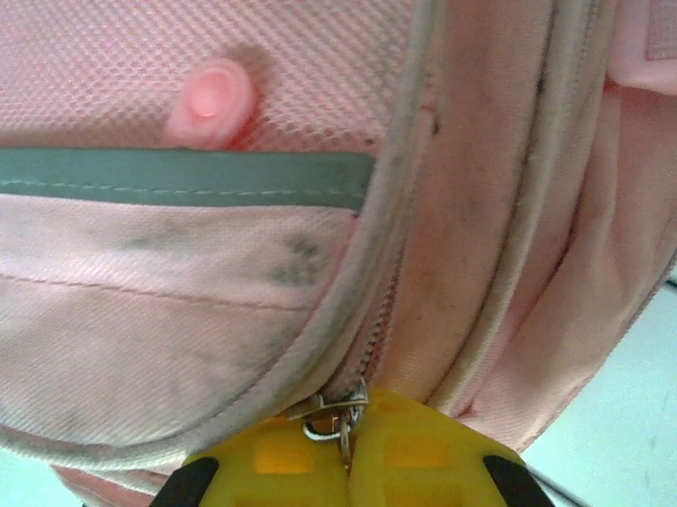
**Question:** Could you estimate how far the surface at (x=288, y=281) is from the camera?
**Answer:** ~7.3 centimeters

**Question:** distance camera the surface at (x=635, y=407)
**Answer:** ~16.8 centimeters

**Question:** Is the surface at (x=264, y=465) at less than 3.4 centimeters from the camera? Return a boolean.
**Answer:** false

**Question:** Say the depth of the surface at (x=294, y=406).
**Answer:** ~7.6 centimeters

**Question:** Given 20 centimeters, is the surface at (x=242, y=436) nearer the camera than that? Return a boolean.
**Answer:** true

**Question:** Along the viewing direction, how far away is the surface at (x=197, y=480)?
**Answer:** ~5.8 centimeters

